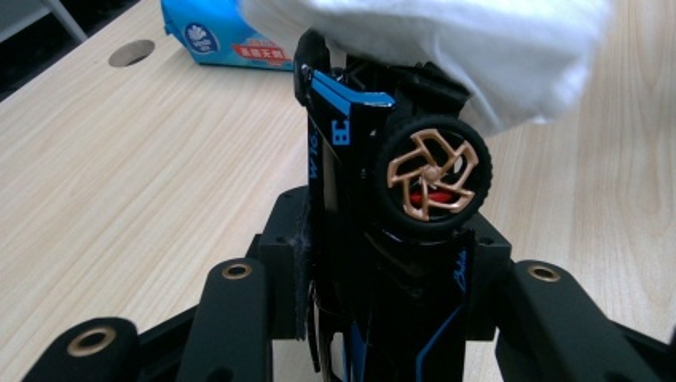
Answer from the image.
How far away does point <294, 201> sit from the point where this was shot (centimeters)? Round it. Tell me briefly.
About 9 centimetres from the camera.
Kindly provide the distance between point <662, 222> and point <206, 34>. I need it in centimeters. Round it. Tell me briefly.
About 33 centimetres, straight-line.
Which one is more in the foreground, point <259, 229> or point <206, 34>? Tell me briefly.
Point <259, 229> is nearer.
